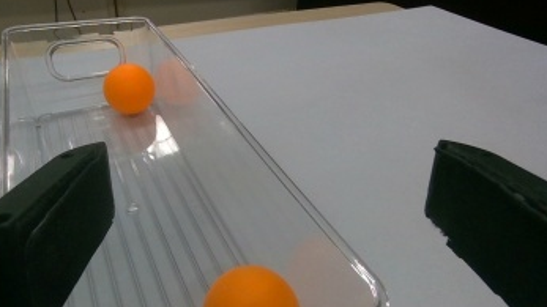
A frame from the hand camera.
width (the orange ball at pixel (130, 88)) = 3.8cm
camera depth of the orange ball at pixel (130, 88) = 26.3cm
